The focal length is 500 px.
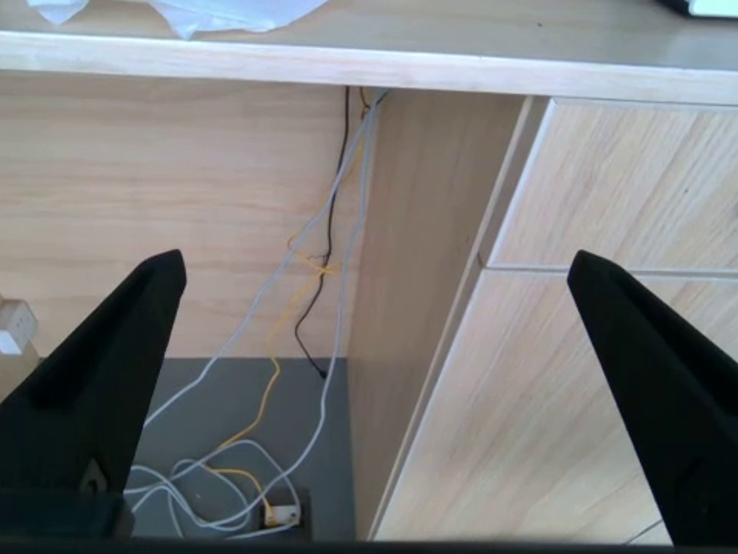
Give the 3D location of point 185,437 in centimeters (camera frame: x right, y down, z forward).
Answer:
(-40.5, 35.6, 108.2)

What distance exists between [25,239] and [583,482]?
1041 millimetres

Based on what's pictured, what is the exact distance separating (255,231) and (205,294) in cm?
21.6

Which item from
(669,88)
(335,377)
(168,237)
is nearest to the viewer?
(669,88)

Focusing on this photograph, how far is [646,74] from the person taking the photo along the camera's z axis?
25.0cm

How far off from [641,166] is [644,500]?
666 mm

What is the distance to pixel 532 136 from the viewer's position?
279 mm

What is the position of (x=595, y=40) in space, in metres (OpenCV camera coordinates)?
(0.112, -0.116, 0.257)

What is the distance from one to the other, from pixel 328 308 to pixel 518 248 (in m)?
0.816

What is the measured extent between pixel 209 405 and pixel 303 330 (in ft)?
0.898

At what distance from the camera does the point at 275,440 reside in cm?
109.7

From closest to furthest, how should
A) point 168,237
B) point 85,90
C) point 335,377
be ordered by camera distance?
point 85,90
point 168,237
point 335,377

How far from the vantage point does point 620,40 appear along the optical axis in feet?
0.855

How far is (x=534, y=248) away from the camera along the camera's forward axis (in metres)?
0.344

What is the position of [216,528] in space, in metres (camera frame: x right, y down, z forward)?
(-0.309, 0.509, 0.988)

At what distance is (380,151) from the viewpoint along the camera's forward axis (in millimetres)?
779

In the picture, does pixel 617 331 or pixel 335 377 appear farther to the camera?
pixel 335 377

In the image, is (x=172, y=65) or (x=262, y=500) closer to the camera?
(x=172, y=65)

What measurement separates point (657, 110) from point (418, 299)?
0.983ft

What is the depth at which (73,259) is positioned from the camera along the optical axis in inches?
38.33

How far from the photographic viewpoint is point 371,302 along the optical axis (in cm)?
85.1

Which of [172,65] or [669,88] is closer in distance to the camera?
[172,65]

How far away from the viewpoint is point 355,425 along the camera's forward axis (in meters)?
1.045
